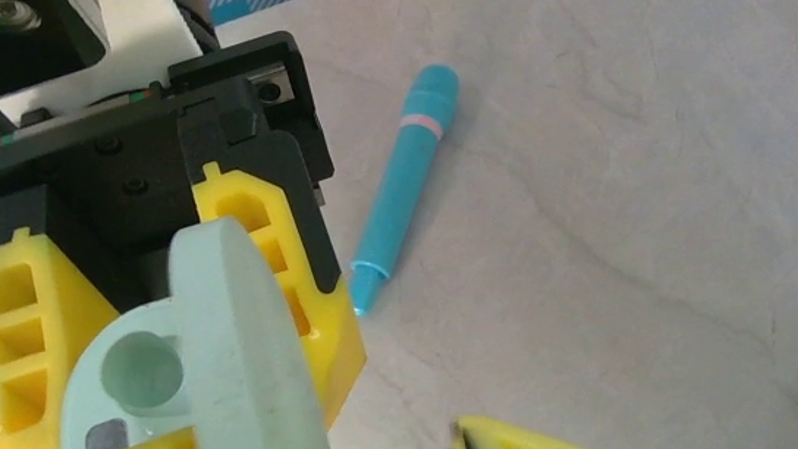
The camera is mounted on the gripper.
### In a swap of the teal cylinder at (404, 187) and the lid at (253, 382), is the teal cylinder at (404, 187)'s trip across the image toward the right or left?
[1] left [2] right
[1] left

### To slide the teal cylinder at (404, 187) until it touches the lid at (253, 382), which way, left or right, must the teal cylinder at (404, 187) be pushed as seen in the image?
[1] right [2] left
[2] left

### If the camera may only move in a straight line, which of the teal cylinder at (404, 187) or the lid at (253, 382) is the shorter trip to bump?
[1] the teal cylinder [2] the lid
[2] the lid

